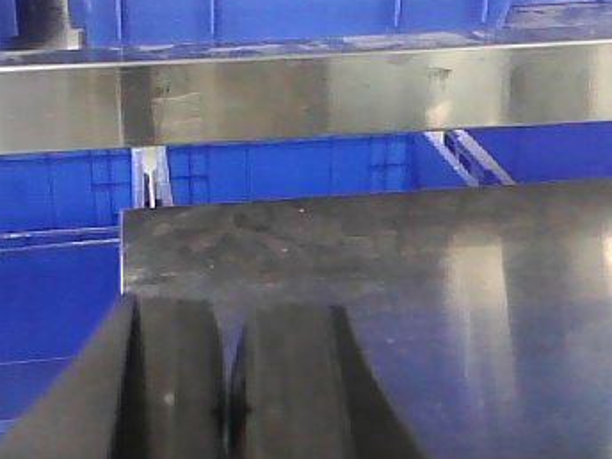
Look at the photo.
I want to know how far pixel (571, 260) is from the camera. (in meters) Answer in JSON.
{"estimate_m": 0.549}

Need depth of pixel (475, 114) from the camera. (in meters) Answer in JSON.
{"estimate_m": 0.610}

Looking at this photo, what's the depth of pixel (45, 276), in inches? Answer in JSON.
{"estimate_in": 42.8}

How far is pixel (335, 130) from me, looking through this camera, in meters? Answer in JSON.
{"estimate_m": 0.590}

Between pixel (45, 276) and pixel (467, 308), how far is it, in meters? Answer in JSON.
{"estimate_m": 0.721}

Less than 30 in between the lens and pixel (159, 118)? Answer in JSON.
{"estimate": true}

